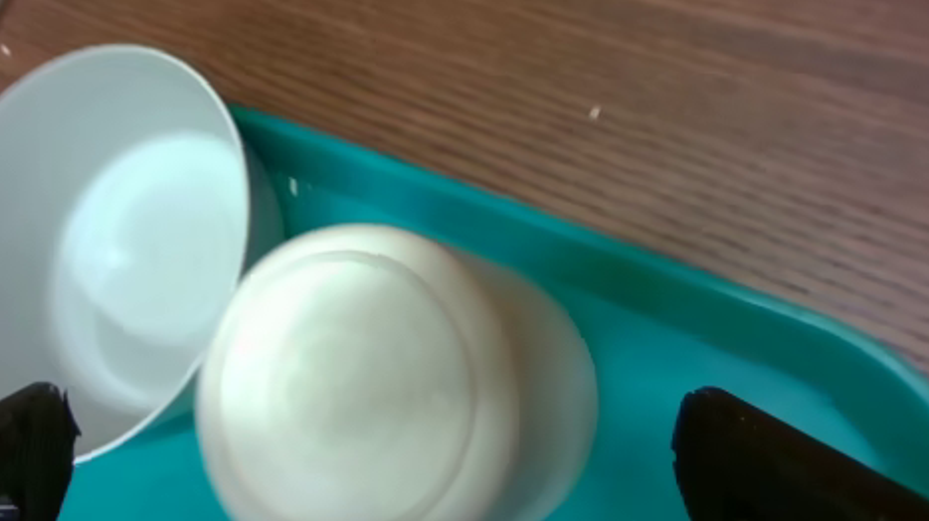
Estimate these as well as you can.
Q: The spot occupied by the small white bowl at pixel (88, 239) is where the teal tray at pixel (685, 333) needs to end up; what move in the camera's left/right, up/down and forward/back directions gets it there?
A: 181 mm to the left, 18 mm up, 68 mm forward
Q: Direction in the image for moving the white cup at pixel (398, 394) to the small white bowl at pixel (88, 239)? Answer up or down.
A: up
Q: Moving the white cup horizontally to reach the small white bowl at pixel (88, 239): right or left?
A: left
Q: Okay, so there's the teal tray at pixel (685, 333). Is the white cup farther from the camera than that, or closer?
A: closer
